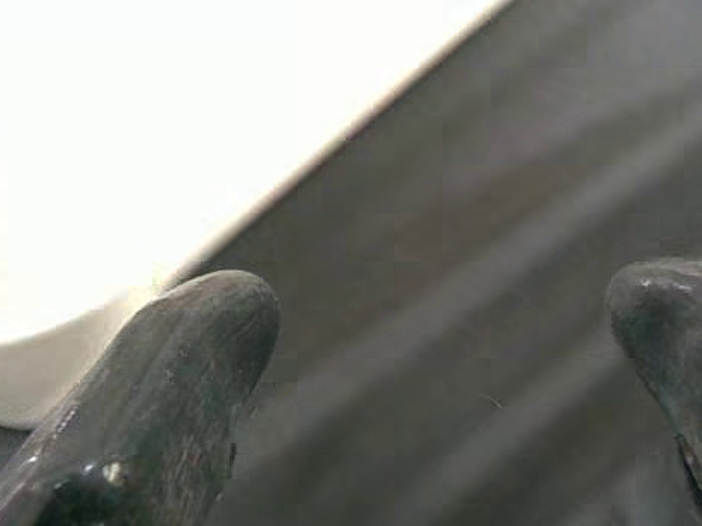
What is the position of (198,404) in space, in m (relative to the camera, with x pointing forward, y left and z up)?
(0.073, 0.017, -0.016)

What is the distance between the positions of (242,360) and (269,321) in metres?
0.013

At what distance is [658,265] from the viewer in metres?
0.091

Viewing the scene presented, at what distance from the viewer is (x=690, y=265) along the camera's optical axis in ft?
0.287

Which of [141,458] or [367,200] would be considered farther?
[367,200]

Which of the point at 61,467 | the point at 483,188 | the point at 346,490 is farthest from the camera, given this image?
the point at 483,188

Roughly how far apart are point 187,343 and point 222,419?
1.1 centimetres

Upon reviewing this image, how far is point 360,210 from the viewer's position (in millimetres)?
210

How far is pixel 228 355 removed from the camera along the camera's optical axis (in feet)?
0.263

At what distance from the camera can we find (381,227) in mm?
206

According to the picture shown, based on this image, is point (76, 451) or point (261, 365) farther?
point (261, 365)

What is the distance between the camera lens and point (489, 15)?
11.48 inches

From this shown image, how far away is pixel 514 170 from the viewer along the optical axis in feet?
0.725

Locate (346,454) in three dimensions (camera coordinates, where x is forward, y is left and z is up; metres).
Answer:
(0.162, 0.001, -0.050)

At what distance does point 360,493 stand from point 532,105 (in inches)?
6.56

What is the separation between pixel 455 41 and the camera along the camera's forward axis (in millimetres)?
277

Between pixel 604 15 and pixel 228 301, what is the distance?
272mm

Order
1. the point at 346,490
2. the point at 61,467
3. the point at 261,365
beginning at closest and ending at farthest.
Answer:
the point at 61,467, the point at 261,365, the point at 346,490

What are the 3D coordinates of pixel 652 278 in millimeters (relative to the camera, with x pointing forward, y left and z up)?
(88, -45, -2)

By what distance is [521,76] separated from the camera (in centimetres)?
25.5

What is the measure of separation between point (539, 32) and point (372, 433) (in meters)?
0.206

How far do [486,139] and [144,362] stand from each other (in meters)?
0.187

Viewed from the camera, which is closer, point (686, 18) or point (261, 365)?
point (261, 365)
